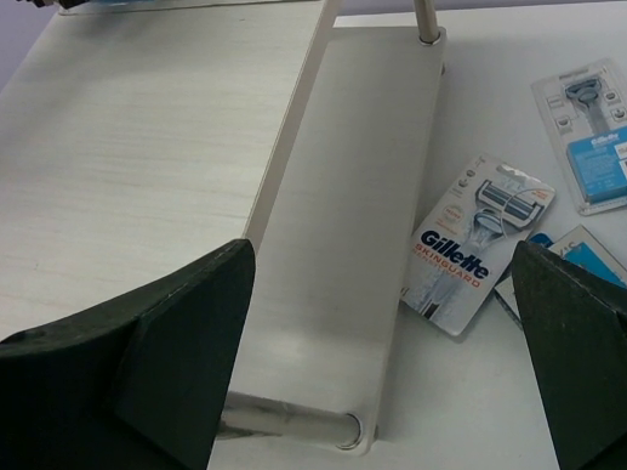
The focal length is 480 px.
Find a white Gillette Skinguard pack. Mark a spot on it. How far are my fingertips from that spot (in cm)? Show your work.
Where the fingertips would meet: at (373, 243), depth ≈ 14.9 cm
White Gillette Skinguard pack: at (495, 203), depth ≈ 53.7 cm
Forward = object depth - fingertip depth = 53.7 - 14.9 = 38.8 cm
Right of the fingertips ≈ 12.9 cm
Down from the fingertips ≈ 0.4 cm
Straight-line distance = √(forward² + right² + down²) = √(38.8² + 12.9² + 0.4²) = 40.9 cm
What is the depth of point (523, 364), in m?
0.469
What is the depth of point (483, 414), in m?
0.456
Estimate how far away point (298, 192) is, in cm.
54.6
